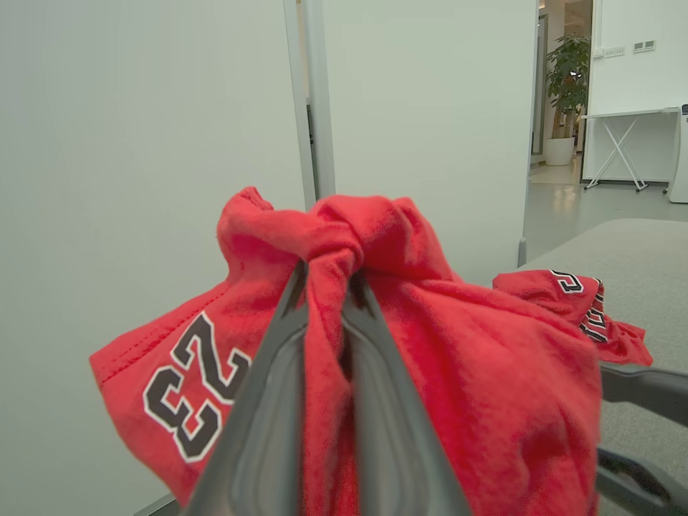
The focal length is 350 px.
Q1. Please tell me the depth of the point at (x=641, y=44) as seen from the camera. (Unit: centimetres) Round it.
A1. approx. 299 cm

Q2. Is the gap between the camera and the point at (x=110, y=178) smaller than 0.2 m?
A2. no

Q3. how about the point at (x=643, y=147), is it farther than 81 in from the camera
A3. yes

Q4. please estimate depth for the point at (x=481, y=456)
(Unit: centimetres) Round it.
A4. approx. 8 cm

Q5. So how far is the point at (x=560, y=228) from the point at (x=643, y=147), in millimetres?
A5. approx. 1623 mm

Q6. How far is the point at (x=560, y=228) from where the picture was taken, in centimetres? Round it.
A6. approx. 253 cm

